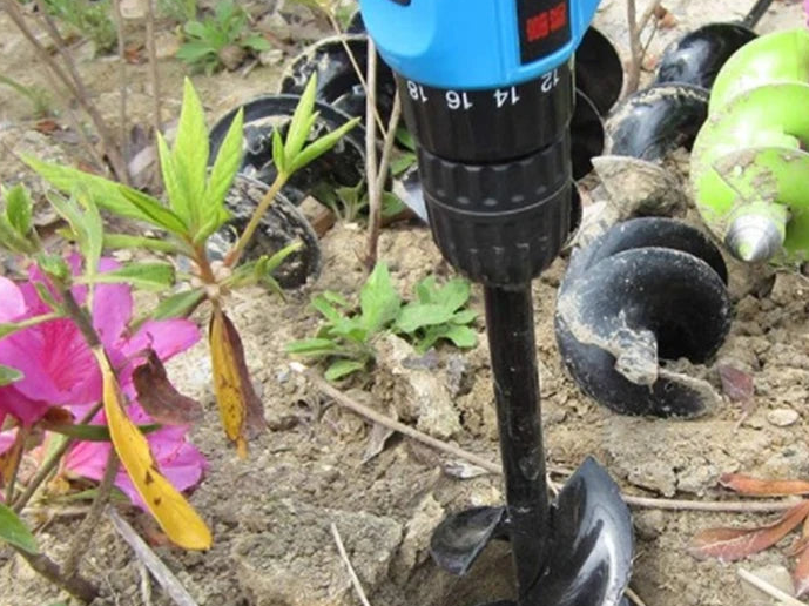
Query: Based on this photo, what's the distance between the yellow leaf at pixel (x=148, y=470) and the green plant at pixel (x=382, y=317)? A rough figure will do.
Result: About 250 mm.
Query: Teleop here, how wide is the metal drill rod at pixel (x=519, y=428) so I can set the jaws? A rough figure will do.
Result: About 16 mm.
Query: How far does the camera sit from the green plant at pixel (x=382, y=317)? A rough figure will do.
Result: About 782 mm.
Query: Longest visible extent of the yellow leaf at pixel (x=148, y=470)? A rough figure will do.
Result: About 72 mm.
Query: Before I go further, how long is the green plant at pixel (x=382, y=317)? A rough figure will do.
Result: About 85 mm.
